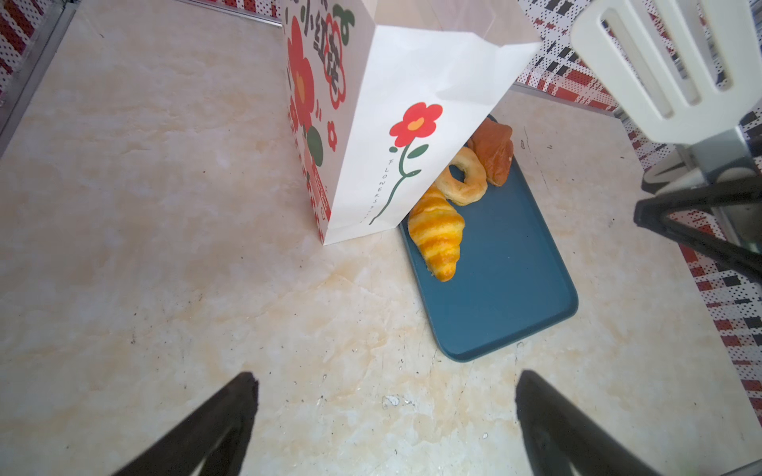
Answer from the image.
Q: What vertical offset, in the gripper frame, lies between the paper bag located at column 400, row 71 and the gripper's approach axis? [m] Roughly is fine.
A: Move 0.10 metres up.
Q: In gripper-forward terms, how far away is the ridged yellow croissant located at column 435, row 222 from the tips? [m] Roughly is fine.
A: 0.26 metres forward.
Q: Need the left-right offset of the tray located at column 509, row 294 wrt the fingertips. [m] Roughly is fine.
A: I'd say 0.19 metres to the right.
Q: 0.07 metres forward along the gripper axis — would that still leave it short of the paper bag located at column 400, row 71? Yes or no?
A: yes
